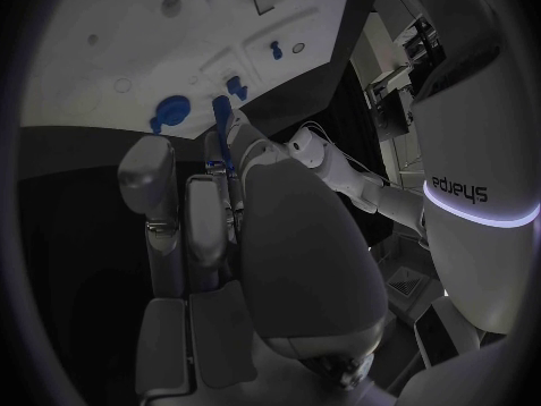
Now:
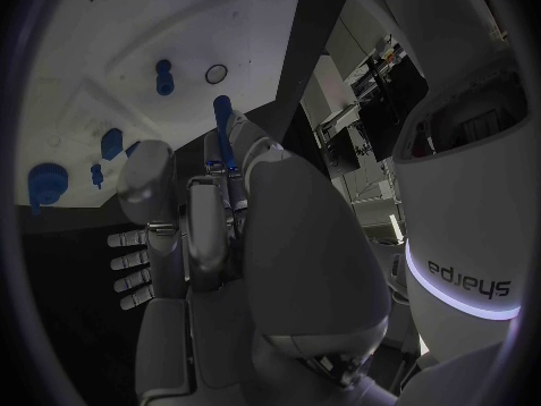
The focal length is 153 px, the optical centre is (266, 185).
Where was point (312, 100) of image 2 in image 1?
[362, 59]
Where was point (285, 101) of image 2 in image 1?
[337, 62]
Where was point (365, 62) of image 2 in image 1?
[413, 25]
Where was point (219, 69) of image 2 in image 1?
[300, 45]
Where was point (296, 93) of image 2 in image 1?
[345, 56]
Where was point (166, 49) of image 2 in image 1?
[277, 36]
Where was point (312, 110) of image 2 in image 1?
[362, 69]
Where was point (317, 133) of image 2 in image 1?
[367, 92]
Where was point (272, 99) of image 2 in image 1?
[328, 61]
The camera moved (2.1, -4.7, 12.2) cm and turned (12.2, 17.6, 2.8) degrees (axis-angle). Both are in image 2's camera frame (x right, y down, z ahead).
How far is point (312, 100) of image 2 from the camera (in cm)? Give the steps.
Match in image 1: (362, 59)
Lens distortion: too large to triangulate
Depth by eye ≈ 124.0 cm
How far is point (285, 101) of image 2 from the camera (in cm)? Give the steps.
Match in image 1: (337, 62)
Lens distortion: too large to triangulate
Depth by eye ≈ 26.8 cm
